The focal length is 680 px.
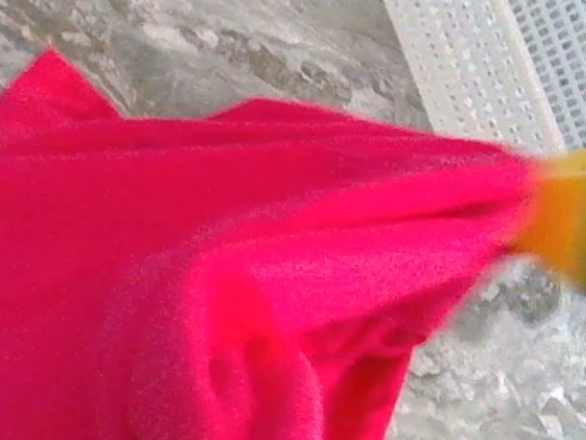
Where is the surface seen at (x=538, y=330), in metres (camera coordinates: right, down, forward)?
(0.202, 0.093, 0.583)

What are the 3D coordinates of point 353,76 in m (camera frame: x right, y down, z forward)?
(0.043, -0.105, 0.514)

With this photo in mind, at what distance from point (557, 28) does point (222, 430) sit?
680 millimetres

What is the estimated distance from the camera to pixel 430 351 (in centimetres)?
47.6

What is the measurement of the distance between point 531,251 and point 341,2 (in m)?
0.37

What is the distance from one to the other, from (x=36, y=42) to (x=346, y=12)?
0.27m

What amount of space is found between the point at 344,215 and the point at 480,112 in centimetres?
38.6

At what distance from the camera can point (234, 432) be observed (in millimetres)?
83

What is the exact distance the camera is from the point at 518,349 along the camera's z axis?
21.74 inches

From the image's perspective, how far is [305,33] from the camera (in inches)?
19.30

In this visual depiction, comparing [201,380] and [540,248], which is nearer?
[201,380]

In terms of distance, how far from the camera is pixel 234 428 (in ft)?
0.28

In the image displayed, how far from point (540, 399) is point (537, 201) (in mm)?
403

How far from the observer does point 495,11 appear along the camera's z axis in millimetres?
471

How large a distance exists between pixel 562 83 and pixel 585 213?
531 millimetres

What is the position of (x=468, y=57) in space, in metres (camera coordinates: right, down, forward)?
(0.123, -0.115, 0.506)

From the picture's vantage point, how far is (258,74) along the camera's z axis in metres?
0.44

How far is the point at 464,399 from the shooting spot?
485 millimetres

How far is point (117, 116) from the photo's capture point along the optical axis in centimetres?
34.3
